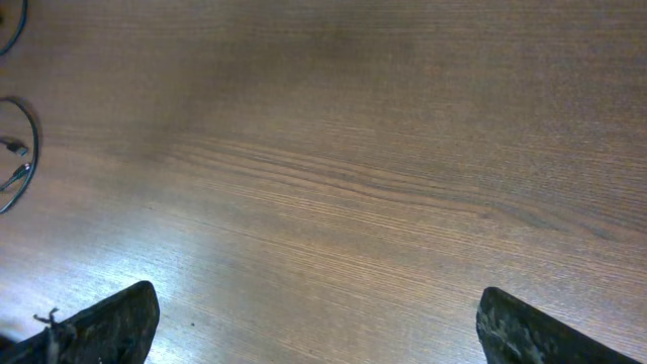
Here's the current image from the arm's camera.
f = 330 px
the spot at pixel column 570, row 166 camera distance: 29 centimeters
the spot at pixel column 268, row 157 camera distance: 38 centimeters
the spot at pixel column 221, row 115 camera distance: 41 centimeters
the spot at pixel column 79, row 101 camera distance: 50 centimeters
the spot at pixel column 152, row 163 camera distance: 44 centimeters
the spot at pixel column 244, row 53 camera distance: 41 centimeters
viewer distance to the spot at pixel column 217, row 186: 40 centimeters
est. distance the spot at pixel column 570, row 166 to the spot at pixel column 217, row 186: 37 centimeters
